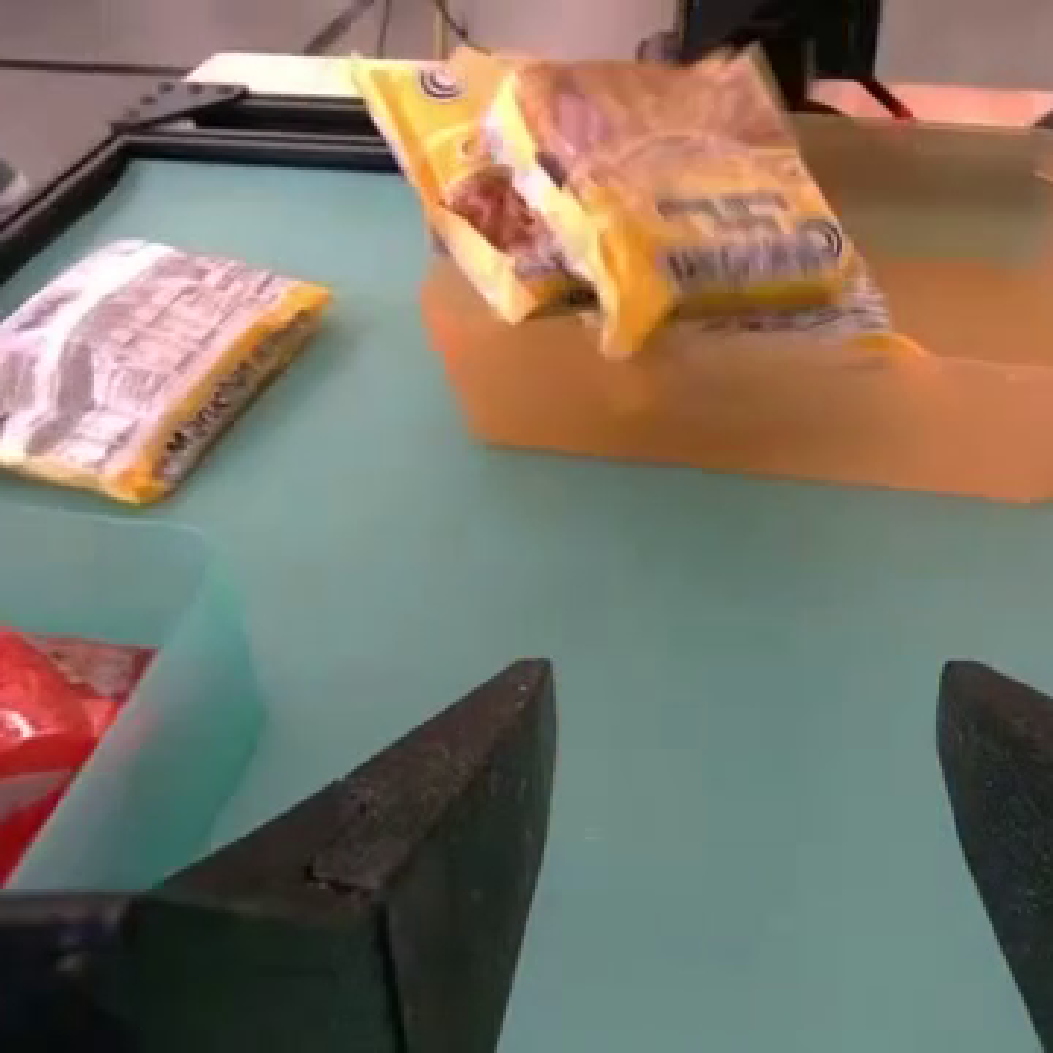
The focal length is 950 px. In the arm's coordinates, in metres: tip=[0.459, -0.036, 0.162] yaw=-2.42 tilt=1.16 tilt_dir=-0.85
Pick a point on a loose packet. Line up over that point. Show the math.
Loose packet: pixel (115, 364)
Where the gripper would land: below the image
Error right in the image ≈ -0.229 m
Error up in the image ≈ 0.255 m
Image right, in the arm's axes = (cos(yaw), sin(yaw)) = (cos(-2.42), sin(-2.42)) = (-0.751, -0.661)
Image up, in the arm's axes = (-sin(yaw), cos(yaw)) = (0.661, -0.751)
Move = error right × image right + error up × image up = -0.229 × (-0.751, -0.661) + 0.255 × (0.661, -0.751) = (0.341, -0.040) m
Target = tip + move = (0.459, -0.036) + (0.341, -0.040) = (0.800, -0.076) m
Distance to move = √(0.341² + (-0.040)²) = 0.343 m
Lined up to begin with (within 0.02 m)? 0.343 ≥ 0.02, so no
